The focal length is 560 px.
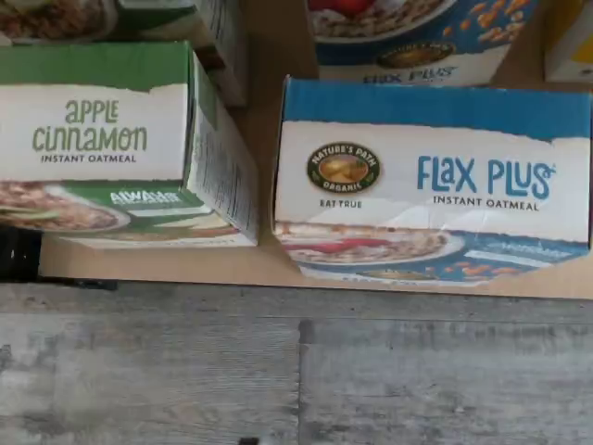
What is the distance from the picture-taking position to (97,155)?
0.763 ft

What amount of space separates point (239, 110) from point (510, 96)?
0.255 meters

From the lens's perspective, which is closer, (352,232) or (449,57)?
(352,232)

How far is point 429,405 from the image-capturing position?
0.480 m

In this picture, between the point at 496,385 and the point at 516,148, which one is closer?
the point at 516,148

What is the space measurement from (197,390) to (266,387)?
62 millimetres

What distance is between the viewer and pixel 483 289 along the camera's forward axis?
1.360ft

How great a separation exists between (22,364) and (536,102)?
1.601 feet

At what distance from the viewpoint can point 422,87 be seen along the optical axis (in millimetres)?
226

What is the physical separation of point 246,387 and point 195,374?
48mm

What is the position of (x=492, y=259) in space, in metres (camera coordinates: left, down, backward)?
(-0.088, 0.012, -0.262)

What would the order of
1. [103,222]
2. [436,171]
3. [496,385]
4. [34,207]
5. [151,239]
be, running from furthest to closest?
[496,385], [151,239], [103,222], [34,207], [436,171]

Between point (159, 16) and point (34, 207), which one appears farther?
point (159, 16)

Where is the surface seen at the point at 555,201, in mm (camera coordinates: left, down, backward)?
(-96, -12, -215)

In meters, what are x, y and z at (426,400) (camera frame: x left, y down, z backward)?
(-0.105, 0.143, -0.481)

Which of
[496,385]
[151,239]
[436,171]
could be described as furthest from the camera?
[496,385]

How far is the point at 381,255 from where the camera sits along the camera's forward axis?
0.282 meters

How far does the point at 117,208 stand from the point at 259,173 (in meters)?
0.183

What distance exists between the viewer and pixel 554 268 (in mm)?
412

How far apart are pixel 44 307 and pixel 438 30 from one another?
1.365 ft

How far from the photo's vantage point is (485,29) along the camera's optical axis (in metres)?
0.328

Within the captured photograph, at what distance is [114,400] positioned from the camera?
0.505 metres

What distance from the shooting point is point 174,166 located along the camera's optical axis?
0.752ft
